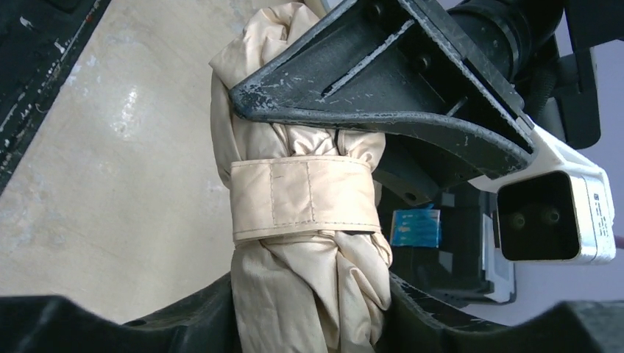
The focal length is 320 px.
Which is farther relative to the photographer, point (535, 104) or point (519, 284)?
point (519, 284)

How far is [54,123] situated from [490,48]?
1.255 ft

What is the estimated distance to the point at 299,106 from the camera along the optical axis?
12.0 cm

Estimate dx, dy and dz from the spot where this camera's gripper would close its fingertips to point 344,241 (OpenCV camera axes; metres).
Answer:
(0.011, -0.016, -0.042)

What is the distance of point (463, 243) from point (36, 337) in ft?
1.774

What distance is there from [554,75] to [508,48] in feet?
0.176

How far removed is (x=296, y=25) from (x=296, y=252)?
92mm

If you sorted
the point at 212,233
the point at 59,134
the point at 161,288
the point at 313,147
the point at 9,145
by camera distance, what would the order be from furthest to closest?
the point at 212,233 > the point at 161,288 > the point at 59,134 > the point at 9,145 > the point at 313,147

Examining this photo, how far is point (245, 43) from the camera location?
128 mm

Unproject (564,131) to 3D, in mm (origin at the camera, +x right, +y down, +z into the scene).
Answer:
(165, -33, 210)

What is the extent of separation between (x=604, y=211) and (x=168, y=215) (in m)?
0.387

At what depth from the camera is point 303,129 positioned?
0.121 m

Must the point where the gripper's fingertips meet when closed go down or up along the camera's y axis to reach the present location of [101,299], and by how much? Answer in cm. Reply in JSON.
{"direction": "down", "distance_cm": 8.4}

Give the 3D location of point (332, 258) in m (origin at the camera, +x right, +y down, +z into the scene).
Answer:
(0.005, 0.025, 0.103)

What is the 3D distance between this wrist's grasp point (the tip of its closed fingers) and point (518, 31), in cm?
16.6

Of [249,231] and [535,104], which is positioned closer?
[249,231]

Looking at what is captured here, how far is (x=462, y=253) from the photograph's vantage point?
1.619 feet

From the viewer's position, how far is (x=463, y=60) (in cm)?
13.4

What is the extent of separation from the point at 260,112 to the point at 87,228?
0.305 meters

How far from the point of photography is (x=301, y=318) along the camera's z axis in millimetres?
97

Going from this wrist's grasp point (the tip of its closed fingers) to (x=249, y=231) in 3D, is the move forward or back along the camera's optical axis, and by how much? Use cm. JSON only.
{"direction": "back", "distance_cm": 4.0}

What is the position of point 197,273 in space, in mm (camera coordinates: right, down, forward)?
(-147, 113, 390)

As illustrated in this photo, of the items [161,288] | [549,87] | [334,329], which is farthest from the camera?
[161,288]

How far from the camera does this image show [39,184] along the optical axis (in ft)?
0.984

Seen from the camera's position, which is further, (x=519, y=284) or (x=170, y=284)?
(x=519, y=284)

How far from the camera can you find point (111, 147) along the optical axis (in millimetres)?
346

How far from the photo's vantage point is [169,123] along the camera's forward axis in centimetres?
39.3
